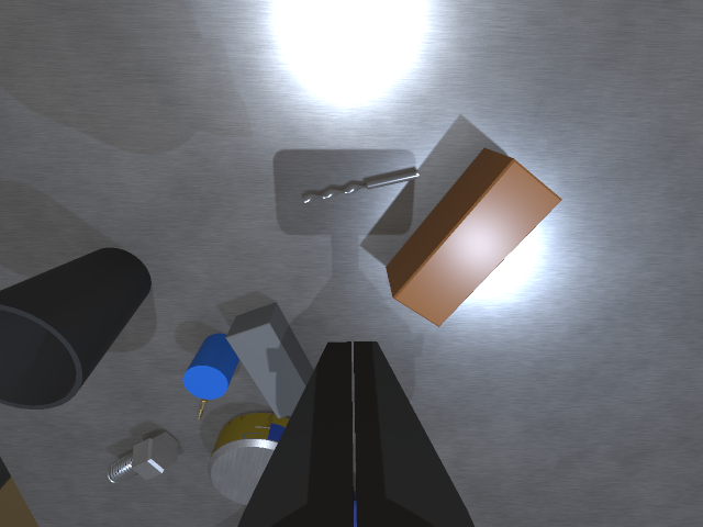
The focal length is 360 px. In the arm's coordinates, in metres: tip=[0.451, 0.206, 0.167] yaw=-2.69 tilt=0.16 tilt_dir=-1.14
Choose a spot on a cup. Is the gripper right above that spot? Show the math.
Cup: pixel (73, 314)
Going straight down, the gripper lands at: (349, 219)
Gap right in the picture ≈ -0.142 m
Gap up in the picture ≈ -0.023 m
Picture right, in the arm's axes = (cos(yaw), sin(yaw)) = (cos(-2.69), sin(-2.69)) = (-0.900, -0.436)
Picture up, in the arm's axes = (-sin(yaw), cos(yaw)) = (0.436, -0.900)
Move = gap right · picture right + gap up · picture up = -0.142 · (-0.900, -0.436) + (-0.023) · (0.436, -0.900) = (0.118, 0.083) m
Target = tip + move = (0.451, 0.206) + (0.118, 0.083) = (0.569, 0.289) m
Length of the move = √(0.118² + 0.083²) = 0.144 m
Lined up (within 0.02 m)? 0.144 ≥ 0.02, so no
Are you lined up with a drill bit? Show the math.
Drill bit: pixel (367, 186)
Going straight down, the gripper lands at: (349, 219)
Gap right in the picture ≈ 0.011 m
Gap up in the picture ≈ 0.023 m
Picture right, in the arm's axes = (cos(yaw), sin(yaw)) = (cos(-2.69), sin(-2.69)) = (-0.900, -0.436)
Picture up, in the arm's axes = (-sin(yaw), cos(yaw)) = (0.436, -0.900)
Move = gap right · picture right + gap up · picture up = 0.011 · (-0.900, -0.436) + 0.023 · (0.436, -0.900) = (0.000, -0.025) m
Target = tip + move = (0.451, 0.206) + (0.000, -0.025) = (0.451, 0.181) m
Length of the move = √(0.000² + (-0.025)²) = 0.025 m
Lined up (within 0.02 m)? 0.025 ≥ 0.02, so no
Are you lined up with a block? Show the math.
Block: pixel (468, 235)
Going straight down, the gripper lands at: (349, 219)
Gap right in the picture ≈ 0.067 m
Gap up in the picture ≈ 0.004 m
Picture right, in the arm's axes = (cos(yaw), sin(yaw)) = (cos(-2.69), sin(-2.69)) = (-0.900, -0.436)
Picture up, in the arm's axes = (-sin(yaw), cos(yaw)) = (0.436, -0.900)
Move = gap right · picture right + gap up · picture up = 0.067 · (-0.900, -0.436) + 0.004 · (0.436, -0.900) = (-0.059, -0.033) m
Target = tip + move = (0.451, 0.206) + (-0.059, -0.033) = (0.392, 0.173) m
Length of the move = √((-0.059)² + (-0.033)²) = 0.068 m
Lined up (within 0.02 m)? 0.068 ≥ 0.02, so no
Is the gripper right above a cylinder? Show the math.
Cylinder: pixel (211, 368)
Going straight down, the gripper lands at: (349, 219)
Gap right in the picture ≈ -0.098 m
Gap up in the picture ≈ -0.095 m
Picture right, in the arm's axes = (cos(yaw), sin(yaw)) = (cos(-2.69), sin(-2.69)) = (-0.900, -0.436)
Picture up, in the arm's axes = (-sin(yaw), cos(yaw)) = (0.436, -0.900)
Move = gap right · picture right + gap up · picture up = -0.098 · (-0.900, -0.436) + (-0.095) · (0.436, -0.900) = (0.047, 0.128) m
Target = tip + move = (0.451, 0.206) + (0.047, 0.128) = (0.498, 0.334) m
Length of the move = √(0.047² + 0.128²) = 0.136 m
Lined up (within 0.02 m)? 0.136 ≥ 0.02, so no
